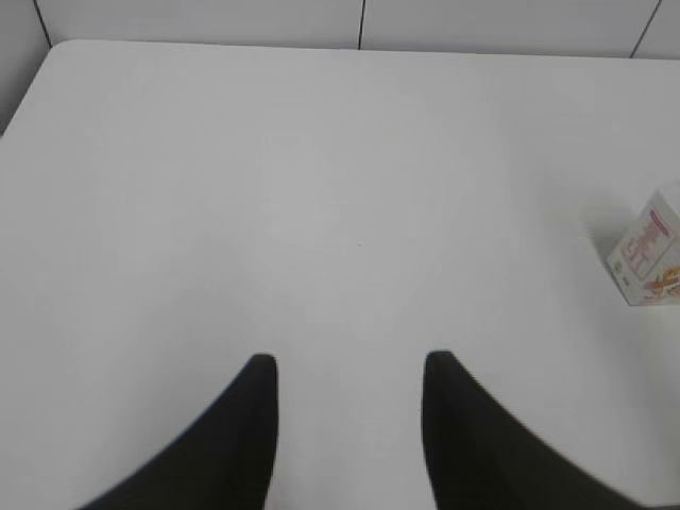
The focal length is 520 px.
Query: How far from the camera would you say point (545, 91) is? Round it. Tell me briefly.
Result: 68 centimeters, roughly.
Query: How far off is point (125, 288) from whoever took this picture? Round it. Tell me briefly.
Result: Close to 43 centimeters.
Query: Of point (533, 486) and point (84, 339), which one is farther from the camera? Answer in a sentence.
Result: Point (84, 339) is the farther one.
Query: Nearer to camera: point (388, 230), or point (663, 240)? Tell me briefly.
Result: Point (663, 240).
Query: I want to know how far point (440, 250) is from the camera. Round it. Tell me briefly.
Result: 48 centimeters, roughly.
